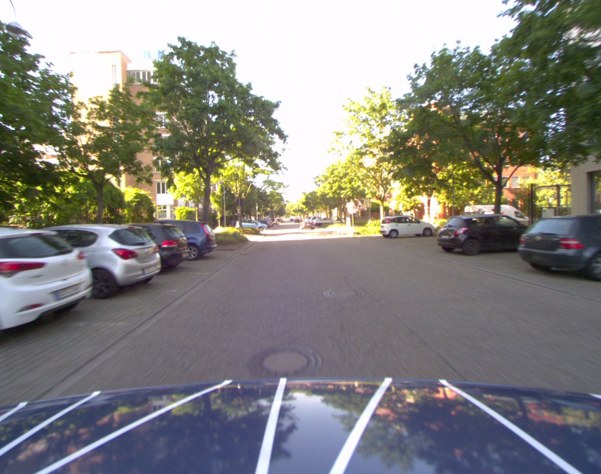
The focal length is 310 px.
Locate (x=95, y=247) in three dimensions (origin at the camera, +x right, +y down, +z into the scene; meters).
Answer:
(-4.14, 0.19, 6.01)

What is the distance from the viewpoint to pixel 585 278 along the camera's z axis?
6.98m

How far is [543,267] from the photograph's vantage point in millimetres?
7571

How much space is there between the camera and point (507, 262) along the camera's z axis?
36.2 ft

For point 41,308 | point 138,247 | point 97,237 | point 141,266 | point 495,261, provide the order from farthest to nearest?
point 495,261
point 138,247
point 141,266
point 97,237
point 41,308

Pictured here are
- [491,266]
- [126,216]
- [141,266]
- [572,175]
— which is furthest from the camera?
[126,216]

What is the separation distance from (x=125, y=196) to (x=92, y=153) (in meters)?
18.0

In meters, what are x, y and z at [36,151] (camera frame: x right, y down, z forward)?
(-13.53, -4.34, 14.89)

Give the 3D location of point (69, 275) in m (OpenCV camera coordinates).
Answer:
(-3.54, 0.57, 4.56)

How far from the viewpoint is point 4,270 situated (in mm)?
3699

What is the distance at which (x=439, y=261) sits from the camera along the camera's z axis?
38.9 ft

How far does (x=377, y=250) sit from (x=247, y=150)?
8273mm

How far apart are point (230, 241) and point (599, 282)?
621 inches

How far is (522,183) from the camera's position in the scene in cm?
4934

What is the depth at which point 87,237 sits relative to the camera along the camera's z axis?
6.03 metres

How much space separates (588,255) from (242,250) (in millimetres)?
13561

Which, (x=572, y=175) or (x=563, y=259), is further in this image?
(x=572, y=175)

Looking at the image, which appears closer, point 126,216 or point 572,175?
point 572,175

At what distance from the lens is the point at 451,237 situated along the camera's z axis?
11961 mm

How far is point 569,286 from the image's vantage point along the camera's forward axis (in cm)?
754

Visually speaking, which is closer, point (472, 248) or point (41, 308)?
point (41, 308)

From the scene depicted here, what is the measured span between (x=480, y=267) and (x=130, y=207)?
1334 inches

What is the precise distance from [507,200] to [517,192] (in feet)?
5.86
